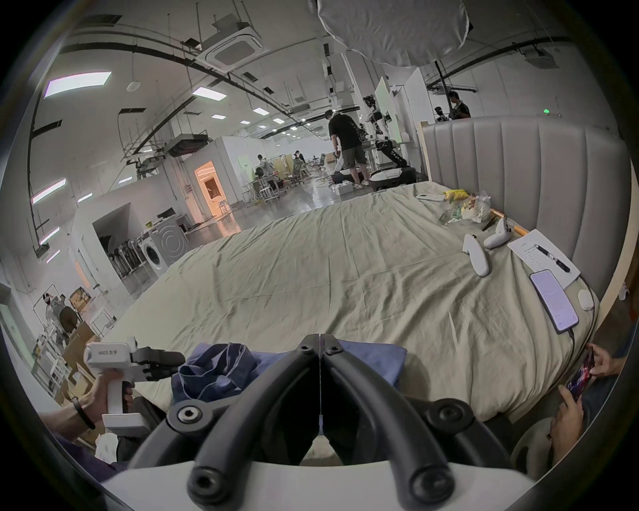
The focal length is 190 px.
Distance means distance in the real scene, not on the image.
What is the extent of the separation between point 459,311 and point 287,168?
7.010m

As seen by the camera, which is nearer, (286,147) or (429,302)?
(429,302)

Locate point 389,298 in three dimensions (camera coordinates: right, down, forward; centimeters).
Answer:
(14.6, 9.0, 37.1)

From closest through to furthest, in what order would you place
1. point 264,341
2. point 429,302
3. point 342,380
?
point 342,380, point 429,302, point 264,341

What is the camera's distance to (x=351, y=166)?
11.928 ft

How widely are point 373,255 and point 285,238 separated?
18.07 inches

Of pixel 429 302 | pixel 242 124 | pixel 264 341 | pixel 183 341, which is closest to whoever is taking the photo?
pixel 429 302

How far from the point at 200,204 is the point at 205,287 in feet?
25.491

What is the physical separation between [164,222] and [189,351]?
278.8cm

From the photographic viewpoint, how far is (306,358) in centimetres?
8.2

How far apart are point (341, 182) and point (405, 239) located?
11.829 feet

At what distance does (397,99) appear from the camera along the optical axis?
2756mm

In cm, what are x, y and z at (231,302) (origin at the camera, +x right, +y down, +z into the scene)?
(-27.0, 14.3, 52.4)

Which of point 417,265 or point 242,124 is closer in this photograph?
point 417,265

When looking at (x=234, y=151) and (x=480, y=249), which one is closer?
(x=480, y=249)

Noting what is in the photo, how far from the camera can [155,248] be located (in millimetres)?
2034

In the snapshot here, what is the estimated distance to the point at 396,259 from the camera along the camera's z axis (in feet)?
1.563

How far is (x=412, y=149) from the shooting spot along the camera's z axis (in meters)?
3.090

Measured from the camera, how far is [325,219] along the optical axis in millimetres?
912

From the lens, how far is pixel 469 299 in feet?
0.943

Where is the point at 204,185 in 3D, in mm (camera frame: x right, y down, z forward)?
(-4682, -2841, 6425)

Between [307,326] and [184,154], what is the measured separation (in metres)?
8.261

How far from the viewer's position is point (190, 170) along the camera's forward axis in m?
6.094
